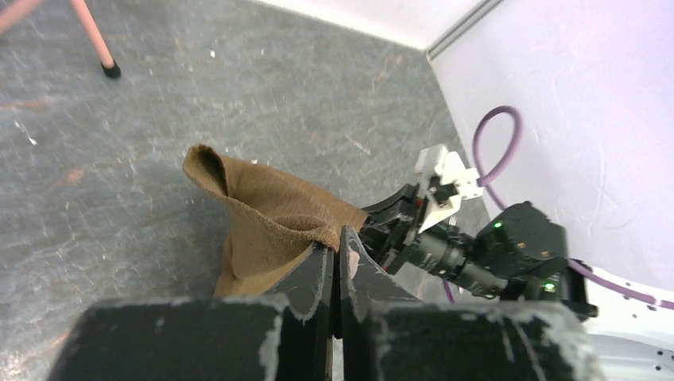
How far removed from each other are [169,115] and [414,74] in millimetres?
642

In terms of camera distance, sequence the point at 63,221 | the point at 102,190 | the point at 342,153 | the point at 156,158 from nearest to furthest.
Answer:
the point at 63,221 < the point at 102,190 < the point at 156,158 < the point at 342,153

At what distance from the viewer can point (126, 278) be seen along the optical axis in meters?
0.397

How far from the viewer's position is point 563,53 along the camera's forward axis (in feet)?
2.489

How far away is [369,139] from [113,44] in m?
0.463

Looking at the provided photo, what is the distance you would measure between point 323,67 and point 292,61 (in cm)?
7.4

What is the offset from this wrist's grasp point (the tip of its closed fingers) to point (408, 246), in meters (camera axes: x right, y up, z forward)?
(0.067, -0.035, 0.188)

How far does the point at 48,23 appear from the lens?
1.467ft

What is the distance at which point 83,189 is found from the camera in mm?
404

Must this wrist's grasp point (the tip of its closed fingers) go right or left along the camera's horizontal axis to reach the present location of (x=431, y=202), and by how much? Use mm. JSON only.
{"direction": "right", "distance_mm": 87}

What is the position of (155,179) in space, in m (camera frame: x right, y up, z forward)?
(-0.248, 0.016, 0.453)

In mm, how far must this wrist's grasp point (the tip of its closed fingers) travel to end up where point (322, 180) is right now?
465

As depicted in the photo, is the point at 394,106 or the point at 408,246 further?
the point at 394,106

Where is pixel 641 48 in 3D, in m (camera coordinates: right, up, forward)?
(0.575, 0.276, 0.653)

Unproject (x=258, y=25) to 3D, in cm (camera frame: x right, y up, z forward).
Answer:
(-16.1, 32.1, 65.7)

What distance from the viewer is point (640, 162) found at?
2.169ft

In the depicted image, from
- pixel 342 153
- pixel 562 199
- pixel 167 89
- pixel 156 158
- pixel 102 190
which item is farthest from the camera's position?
pixel 562 199

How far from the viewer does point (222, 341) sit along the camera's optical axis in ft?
0.102

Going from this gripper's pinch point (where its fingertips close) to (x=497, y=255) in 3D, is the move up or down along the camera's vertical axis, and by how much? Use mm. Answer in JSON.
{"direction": "down", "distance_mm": 40}

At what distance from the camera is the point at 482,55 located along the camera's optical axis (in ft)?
2.987

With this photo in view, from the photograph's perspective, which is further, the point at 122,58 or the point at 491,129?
the point at 491,129

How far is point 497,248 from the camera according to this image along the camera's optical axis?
0.308 m

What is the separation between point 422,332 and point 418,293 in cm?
65.3

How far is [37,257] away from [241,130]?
0.991ft

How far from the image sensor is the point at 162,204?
44.7 centimetres

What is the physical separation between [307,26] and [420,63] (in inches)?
14.30

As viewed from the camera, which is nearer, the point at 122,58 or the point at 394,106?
the point at 122,58
